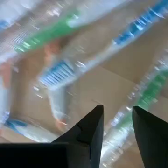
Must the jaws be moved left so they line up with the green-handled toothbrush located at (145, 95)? No.
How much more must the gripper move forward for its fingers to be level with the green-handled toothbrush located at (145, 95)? Still 1.0 centimetres.
